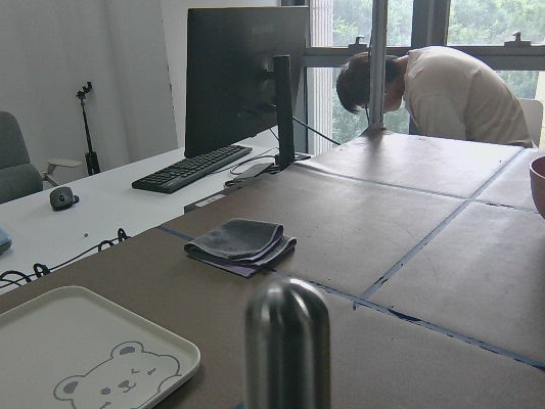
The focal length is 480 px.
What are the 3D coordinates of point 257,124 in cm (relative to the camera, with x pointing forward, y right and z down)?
(128.4, -4.2, -21.5)

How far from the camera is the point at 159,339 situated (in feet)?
1.717

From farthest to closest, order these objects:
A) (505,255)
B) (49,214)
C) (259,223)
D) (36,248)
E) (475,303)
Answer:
(49,214), (36,248), (259,223), (505,255), (475,303)

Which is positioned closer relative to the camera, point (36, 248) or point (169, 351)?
point (169, 351)

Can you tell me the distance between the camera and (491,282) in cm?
60.7

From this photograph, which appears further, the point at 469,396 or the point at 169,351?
the point at 169,351

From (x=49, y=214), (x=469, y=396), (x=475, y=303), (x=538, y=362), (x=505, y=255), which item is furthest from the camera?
(x=49, y=214)

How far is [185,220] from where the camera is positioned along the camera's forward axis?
0.845 meters

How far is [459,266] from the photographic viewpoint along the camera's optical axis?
64.9 cm

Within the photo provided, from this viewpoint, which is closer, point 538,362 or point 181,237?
point 538,362

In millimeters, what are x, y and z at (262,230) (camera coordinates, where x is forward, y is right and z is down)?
(741, -16, 41)

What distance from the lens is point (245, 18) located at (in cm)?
113.2

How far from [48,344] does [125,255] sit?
22.1cm

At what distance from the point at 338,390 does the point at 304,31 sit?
1.157m

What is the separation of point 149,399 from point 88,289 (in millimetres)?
227

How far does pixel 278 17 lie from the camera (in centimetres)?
125.5

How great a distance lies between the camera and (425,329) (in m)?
0.523

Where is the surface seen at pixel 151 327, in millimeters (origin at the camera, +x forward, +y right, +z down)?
(535, -138, 141)

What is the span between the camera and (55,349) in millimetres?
515

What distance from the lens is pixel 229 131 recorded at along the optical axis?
1.188 metres

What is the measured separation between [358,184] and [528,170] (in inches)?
14.03

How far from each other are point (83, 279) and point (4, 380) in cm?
20.7

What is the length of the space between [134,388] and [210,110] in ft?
2.501
